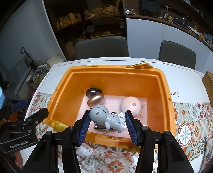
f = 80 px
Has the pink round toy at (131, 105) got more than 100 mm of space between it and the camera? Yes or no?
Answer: yes
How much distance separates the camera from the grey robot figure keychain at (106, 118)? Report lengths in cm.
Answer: 10.3 cm
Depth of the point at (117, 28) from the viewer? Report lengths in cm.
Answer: 92.6 cm
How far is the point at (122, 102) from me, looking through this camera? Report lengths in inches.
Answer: 10.7 in
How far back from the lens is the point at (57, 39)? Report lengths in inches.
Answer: 29.7 in
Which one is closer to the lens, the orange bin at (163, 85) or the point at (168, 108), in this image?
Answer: the point at (168, 108)
